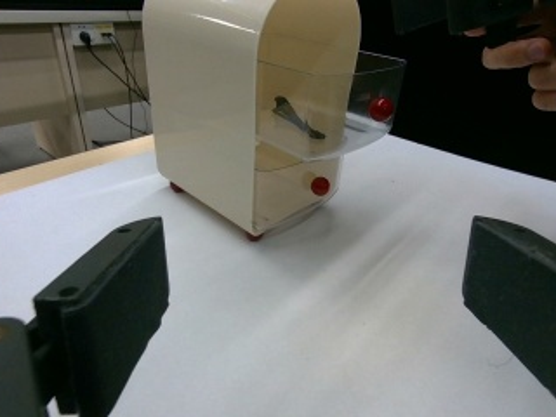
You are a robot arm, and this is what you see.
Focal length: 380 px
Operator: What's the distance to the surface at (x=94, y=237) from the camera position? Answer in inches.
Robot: 13.7 in.
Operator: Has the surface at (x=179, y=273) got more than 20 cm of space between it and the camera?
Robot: Yes.
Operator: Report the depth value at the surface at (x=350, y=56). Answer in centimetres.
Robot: 33.7 cm.
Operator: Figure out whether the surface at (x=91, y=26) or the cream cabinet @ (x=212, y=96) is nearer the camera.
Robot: The cream cabinet @ (x=212, y=96).
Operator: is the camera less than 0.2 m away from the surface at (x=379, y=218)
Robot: No.
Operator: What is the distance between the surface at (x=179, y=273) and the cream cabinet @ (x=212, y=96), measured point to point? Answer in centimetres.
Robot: 14.8 cm.
